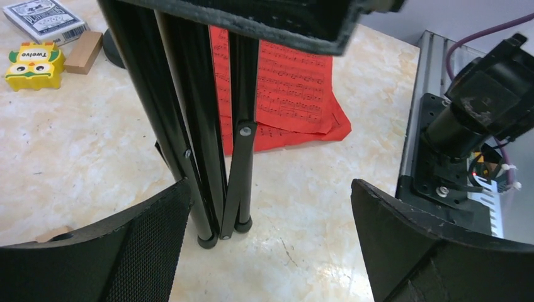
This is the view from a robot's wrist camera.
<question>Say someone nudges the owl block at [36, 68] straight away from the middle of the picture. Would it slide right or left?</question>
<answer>left</answer>
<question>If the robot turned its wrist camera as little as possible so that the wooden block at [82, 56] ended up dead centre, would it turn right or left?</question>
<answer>left</answer>
